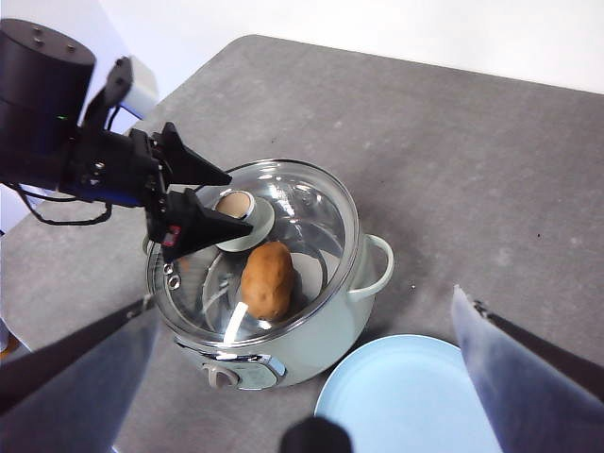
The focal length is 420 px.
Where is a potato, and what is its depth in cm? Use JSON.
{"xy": [268, 277], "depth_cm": 46.6}
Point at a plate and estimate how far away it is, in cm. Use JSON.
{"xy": [405, 397], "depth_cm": 45.6}
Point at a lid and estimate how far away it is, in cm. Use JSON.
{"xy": [311, 211], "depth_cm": 52.9}
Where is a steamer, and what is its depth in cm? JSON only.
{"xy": [321, 330], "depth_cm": 41.9}
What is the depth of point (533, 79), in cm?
70.4
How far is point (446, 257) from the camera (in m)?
0.550
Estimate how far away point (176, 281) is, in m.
0.490
